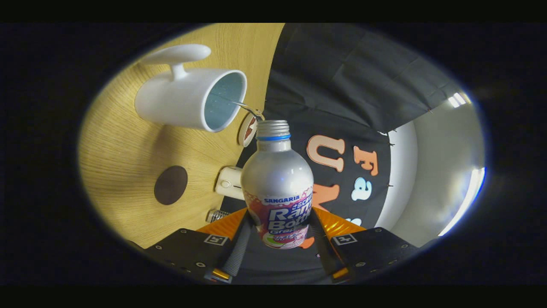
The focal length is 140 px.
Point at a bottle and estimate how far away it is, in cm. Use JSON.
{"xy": [276, 173], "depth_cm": 9.7}
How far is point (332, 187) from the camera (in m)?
0.799
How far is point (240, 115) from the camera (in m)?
0.410
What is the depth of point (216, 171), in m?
0.404
